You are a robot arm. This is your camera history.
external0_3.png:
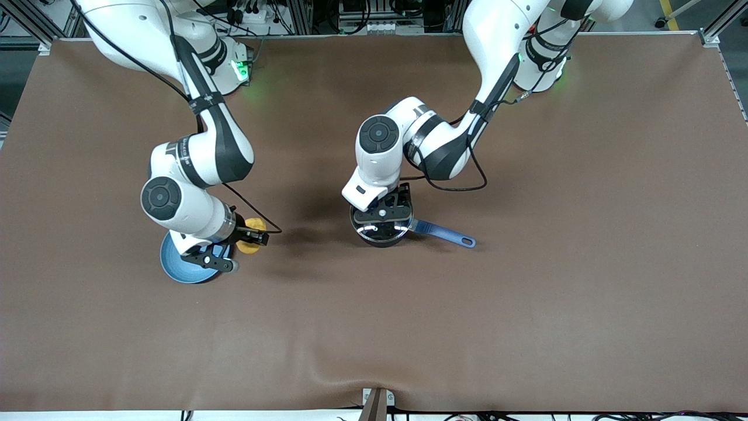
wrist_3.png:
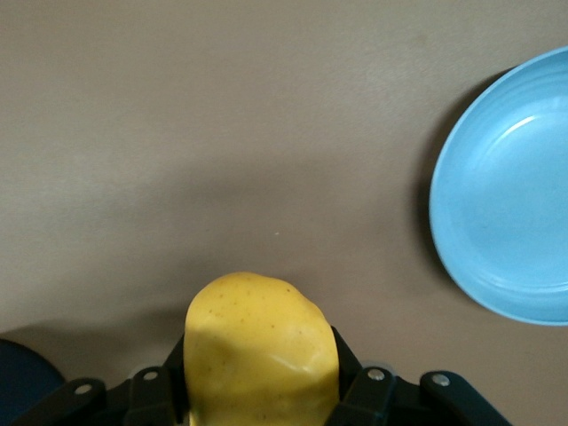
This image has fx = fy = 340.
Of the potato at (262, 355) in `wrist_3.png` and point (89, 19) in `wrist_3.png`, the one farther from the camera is point (89, 19) in `wrist_3.png`.
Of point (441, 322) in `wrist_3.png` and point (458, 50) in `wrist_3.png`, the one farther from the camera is point (441, 322) in `wrist_3.png`.
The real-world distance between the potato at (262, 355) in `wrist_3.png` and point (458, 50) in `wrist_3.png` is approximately 245 mm.
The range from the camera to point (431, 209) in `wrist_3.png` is 243 mm.
